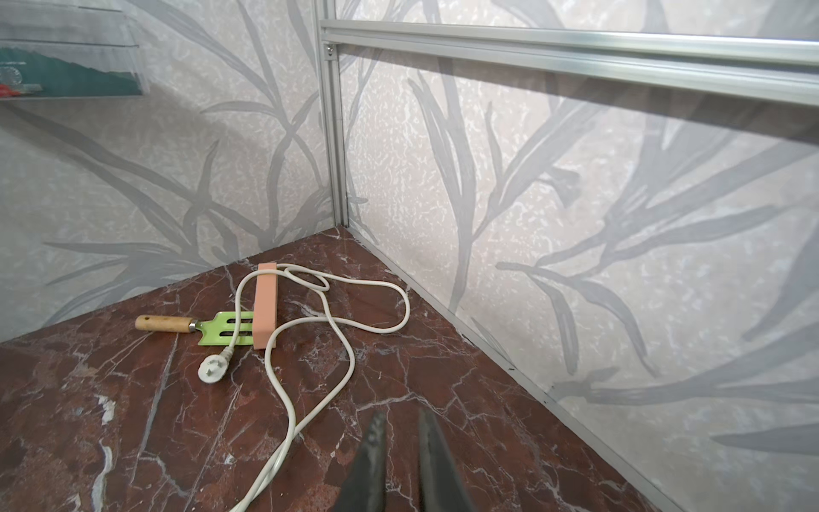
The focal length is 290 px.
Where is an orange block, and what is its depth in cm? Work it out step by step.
Position in the image: (268, 280)
Edge pixels: (262, 349), (267, 274)
Apparent span = sqrt((267 - 262)^2 + (349 - 274)^2) = 75 px
True span ≈ 12.3 cm
Distance from the camera = focal length * true span / apparent span = 290 * 12.3 / 75 = 47.6 cm
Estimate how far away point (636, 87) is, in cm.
25.7
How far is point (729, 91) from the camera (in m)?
0.195
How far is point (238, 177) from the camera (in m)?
0.590
